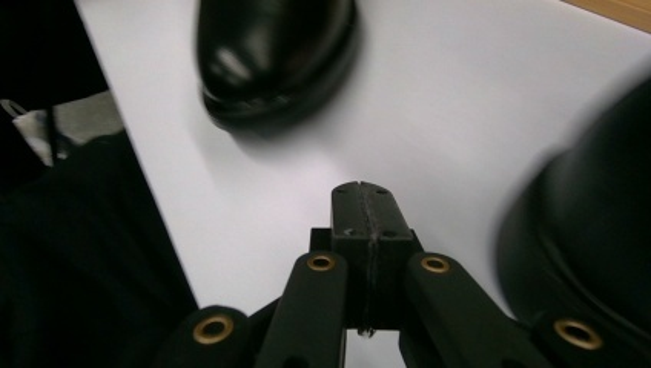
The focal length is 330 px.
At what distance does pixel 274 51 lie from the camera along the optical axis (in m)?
0.18

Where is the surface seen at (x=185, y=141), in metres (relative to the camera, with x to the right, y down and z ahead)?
(-0.087, -0.026, 0.207)

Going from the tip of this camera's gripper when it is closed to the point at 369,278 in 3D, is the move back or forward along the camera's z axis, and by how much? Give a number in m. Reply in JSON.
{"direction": "back", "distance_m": 0.034}

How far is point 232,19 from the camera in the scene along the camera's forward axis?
0.18m

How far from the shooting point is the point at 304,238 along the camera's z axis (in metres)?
0.16

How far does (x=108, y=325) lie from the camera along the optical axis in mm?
245

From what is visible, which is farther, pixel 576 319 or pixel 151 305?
pixel 151 305

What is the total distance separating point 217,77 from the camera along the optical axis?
17.7 centimetres

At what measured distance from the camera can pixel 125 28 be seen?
0.30 m

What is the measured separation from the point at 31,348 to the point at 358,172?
0.23m

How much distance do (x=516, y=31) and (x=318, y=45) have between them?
5.03 inches

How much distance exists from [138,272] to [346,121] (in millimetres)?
213

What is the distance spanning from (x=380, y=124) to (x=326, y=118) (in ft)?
0.10

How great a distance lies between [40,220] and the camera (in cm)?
28.3

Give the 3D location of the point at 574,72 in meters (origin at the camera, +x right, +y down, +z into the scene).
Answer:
(0.138, -0.061, 0.182)

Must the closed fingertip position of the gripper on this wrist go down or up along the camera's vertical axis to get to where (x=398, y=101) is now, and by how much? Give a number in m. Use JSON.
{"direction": "up", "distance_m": 0.054}

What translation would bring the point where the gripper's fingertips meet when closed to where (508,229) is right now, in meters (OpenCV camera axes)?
(0.069, 0.013, 0.028)

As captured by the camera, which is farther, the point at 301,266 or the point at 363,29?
the point at 363,29

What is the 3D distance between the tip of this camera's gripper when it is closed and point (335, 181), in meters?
0.06

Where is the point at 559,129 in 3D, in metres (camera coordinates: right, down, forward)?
(0.117, -0.027, 0.165)

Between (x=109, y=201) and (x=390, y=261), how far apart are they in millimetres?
305

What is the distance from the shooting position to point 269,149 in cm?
19.1

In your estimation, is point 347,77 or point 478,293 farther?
point 347,77

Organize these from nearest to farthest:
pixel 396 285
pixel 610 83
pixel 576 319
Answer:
pixel 576 319
pixel 396 285
pixel 610 83

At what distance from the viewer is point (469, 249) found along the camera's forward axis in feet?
0.47

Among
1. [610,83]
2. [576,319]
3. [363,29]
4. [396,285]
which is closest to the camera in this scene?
[576,319]

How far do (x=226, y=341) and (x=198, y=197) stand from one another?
0.466 ft
